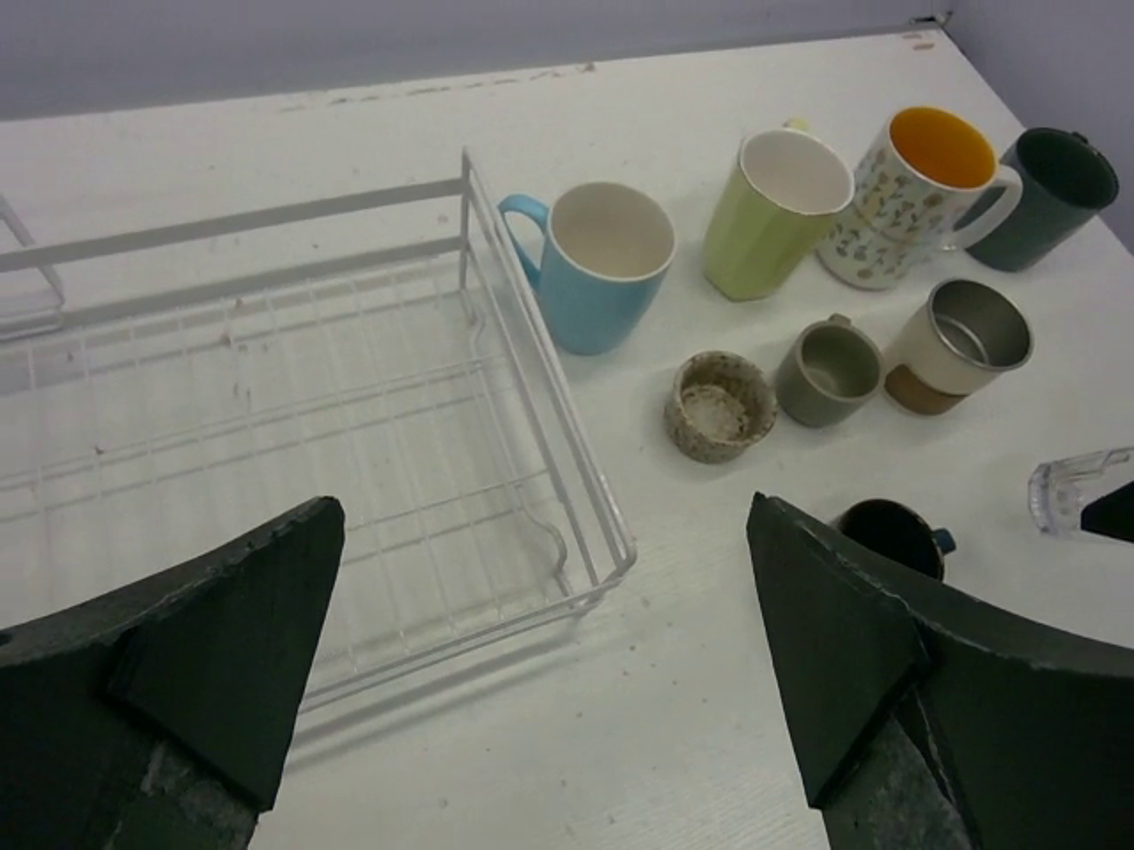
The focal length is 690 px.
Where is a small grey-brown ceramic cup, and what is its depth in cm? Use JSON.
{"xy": [817, 397], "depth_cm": 47.0}
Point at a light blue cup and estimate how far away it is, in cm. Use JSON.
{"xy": [608, 238], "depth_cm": 46.1}
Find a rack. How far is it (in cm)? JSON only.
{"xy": [383, 379], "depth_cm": 47.0}
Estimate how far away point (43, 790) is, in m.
0.073
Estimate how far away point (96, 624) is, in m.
0.086
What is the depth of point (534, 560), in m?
0.431
